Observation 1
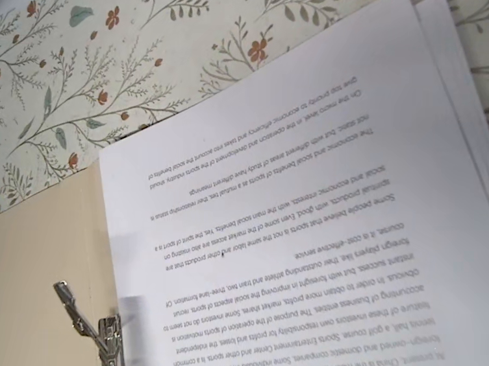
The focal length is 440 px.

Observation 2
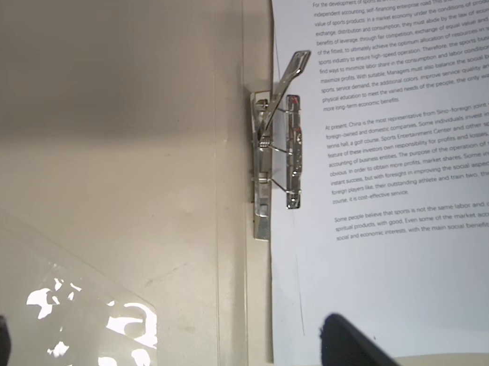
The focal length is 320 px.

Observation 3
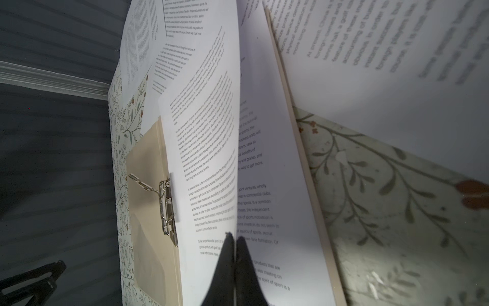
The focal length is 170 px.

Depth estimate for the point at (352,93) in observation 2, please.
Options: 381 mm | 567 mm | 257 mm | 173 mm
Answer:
257 mm
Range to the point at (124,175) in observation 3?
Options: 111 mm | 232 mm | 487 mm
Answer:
487 mm
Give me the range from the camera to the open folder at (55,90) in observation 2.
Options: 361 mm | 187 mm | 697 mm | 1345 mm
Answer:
187 mm
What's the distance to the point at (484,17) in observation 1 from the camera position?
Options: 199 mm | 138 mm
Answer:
199 mm
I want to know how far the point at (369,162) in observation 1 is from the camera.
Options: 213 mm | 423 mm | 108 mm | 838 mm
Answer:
213 mm
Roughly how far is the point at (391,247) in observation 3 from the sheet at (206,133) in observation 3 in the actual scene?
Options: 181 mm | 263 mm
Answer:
181 mm
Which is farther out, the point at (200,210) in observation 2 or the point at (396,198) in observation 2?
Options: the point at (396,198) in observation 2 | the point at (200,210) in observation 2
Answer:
the point at (396,198) in observation 2
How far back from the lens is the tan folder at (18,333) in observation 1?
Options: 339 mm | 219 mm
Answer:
339 mm
